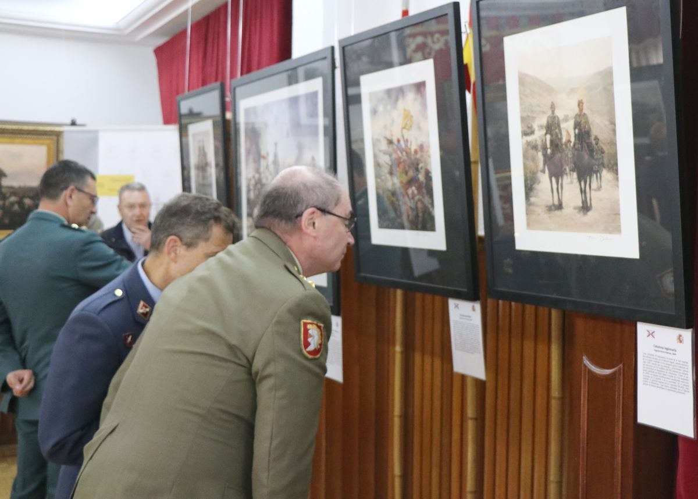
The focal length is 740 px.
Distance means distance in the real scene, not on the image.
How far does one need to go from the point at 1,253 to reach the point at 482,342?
2.37 metres

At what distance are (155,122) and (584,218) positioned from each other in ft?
22.9

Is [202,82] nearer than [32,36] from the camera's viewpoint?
Yes

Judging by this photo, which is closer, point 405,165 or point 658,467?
point 658,467

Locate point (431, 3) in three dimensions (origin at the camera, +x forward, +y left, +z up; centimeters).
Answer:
(306, -34, 101)

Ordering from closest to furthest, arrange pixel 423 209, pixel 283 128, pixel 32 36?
pixel 423 209 → pixel 283 128 → pixel 32 36

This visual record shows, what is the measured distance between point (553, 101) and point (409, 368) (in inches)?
50.1

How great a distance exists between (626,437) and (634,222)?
1.92 feet

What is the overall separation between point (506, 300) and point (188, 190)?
2593 millimetres

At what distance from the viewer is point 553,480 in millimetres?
2154

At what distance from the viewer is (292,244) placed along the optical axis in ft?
6.69

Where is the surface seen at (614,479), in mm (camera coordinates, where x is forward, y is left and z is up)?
(1960, -699, -606)

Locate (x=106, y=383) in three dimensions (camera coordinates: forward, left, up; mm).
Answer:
(2256, 734, -406)

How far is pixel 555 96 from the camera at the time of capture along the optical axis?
1893 millimetres

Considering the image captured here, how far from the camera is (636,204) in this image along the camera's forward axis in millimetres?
1720

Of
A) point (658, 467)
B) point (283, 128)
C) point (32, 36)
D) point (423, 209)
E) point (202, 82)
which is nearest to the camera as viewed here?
point (658, 467)

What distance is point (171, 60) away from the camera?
7.28 metres

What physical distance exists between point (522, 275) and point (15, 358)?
8.20 feet

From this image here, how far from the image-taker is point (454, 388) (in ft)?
8.39

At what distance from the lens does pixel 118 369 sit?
7.17 ft

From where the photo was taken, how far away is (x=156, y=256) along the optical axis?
2.43 m

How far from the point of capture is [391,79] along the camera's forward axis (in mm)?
2480

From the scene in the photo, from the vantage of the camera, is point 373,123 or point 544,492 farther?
point 373,123
